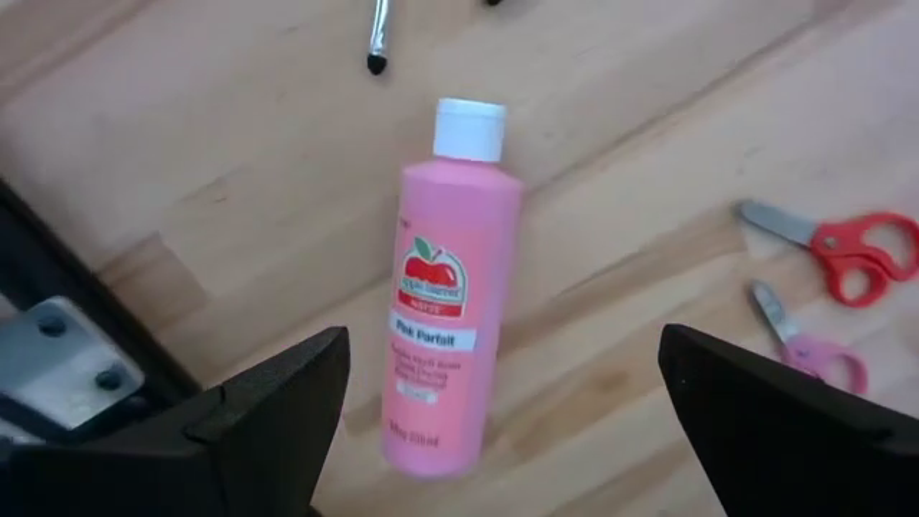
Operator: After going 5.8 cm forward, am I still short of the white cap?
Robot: yep
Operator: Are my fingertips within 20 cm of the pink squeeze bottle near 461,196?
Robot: yep
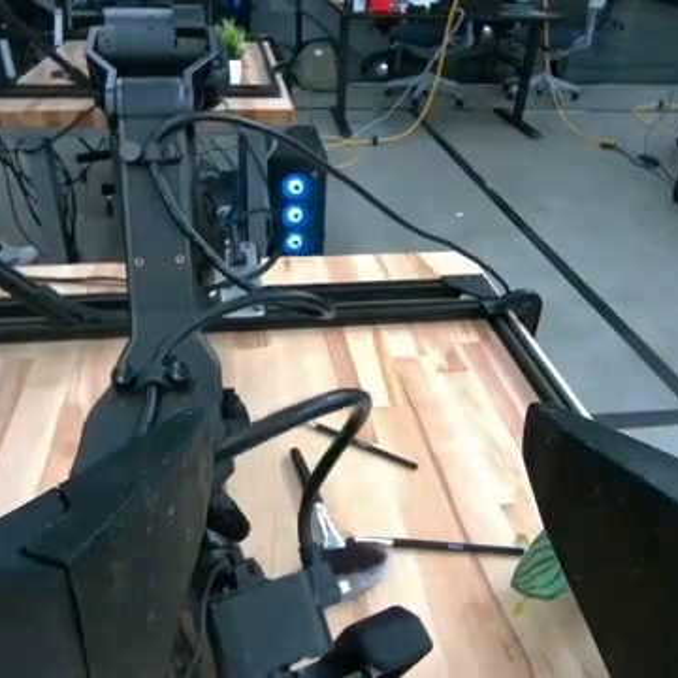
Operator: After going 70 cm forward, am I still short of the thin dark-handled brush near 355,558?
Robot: nope
